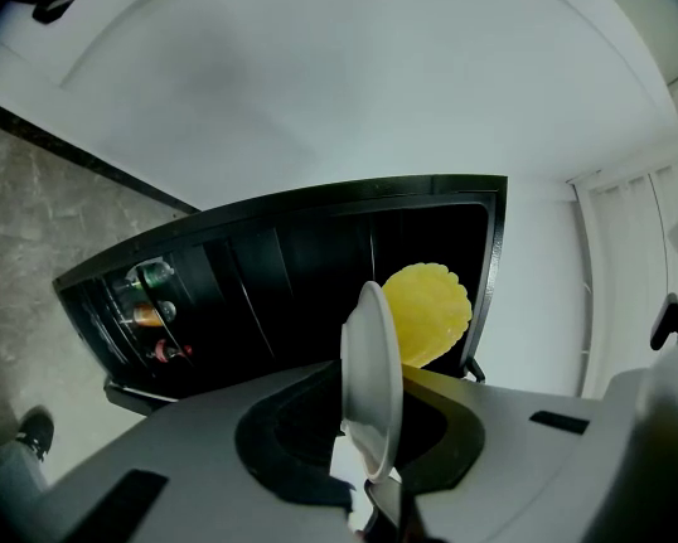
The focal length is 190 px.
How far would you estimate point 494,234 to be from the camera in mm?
200

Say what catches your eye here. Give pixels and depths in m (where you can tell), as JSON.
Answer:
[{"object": "dark fridge", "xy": [277, 281]}, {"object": "plate", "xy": [372, 376], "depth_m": 0.080}, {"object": "corn", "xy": [427, 315]}]

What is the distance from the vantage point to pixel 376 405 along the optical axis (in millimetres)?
75

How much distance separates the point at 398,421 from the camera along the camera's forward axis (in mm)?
66

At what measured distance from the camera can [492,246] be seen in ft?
0.676

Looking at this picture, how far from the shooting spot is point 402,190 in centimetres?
18.3

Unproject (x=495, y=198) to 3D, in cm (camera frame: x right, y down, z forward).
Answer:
(19.4, -9.1, 18.2)

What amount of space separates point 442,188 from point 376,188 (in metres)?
0.077

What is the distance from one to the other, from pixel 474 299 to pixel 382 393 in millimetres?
246

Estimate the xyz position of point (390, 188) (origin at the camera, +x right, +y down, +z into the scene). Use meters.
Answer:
(0.052, -0.086, 0.181)

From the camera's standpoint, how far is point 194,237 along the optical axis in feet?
0.620

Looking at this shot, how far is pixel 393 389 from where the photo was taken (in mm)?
70

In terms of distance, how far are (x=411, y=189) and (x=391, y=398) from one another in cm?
18.9

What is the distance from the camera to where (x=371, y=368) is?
0.266 ft

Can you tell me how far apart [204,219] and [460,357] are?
17.09 inches
